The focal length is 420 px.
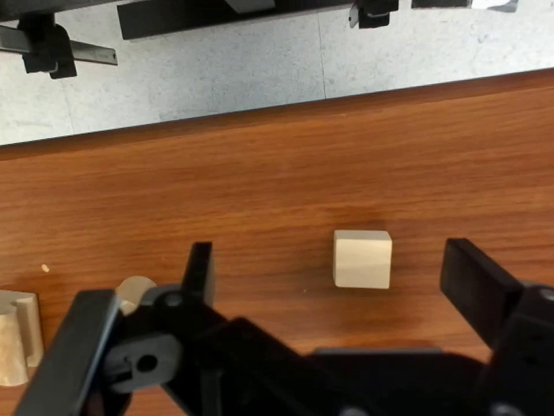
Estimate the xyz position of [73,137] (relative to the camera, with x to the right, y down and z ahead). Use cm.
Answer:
(-12.5, -4.3, 25.4)

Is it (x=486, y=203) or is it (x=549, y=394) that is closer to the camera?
(x=549, y=394)

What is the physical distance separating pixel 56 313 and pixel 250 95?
0.787 meters

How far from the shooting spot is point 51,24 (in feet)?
1.096

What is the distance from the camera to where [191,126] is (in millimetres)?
243

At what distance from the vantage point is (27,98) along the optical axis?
100.5cm

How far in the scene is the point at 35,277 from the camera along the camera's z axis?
0.273 meters

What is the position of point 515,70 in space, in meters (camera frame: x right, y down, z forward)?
(0.532, -0.307, 0.975)

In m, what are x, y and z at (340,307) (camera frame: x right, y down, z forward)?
(0.039, 0.062, 0.265)

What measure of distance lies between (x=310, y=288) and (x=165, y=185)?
10.8 centimetres

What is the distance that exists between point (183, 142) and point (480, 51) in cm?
93.3

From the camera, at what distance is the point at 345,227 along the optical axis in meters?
0.251

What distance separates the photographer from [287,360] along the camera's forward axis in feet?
0.279

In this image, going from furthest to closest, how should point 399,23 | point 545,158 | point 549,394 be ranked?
1. point 399,23
2. point 545,158
3. point 549,394

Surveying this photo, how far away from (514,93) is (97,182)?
0.238m

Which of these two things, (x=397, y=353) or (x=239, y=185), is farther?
(x=239, y=185)

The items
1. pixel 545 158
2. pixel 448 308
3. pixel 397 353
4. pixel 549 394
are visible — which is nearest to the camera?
pixel 549 394

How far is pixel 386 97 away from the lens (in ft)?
0.775

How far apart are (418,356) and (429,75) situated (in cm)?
99.0

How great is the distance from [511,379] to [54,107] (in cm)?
112.9

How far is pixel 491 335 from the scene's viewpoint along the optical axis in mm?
133

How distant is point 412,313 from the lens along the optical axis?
0.264m

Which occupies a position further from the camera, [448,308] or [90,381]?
[448,308]
